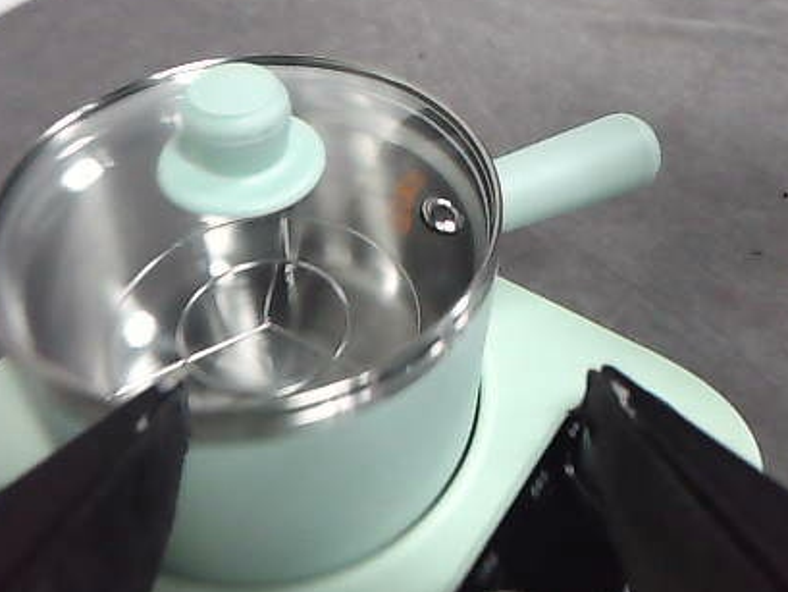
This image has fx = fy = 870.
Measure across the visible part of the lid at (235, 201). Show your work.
True span ≈ 10.3 cm
Opposite edges: (225, 62), (254, 431)
Span in the image = √((254 − 225)² + (431 − 62)²) = 370 px
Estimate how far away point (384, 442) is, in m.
0.243
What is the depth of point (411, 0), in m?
0.644
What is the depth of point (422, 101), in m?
0.313
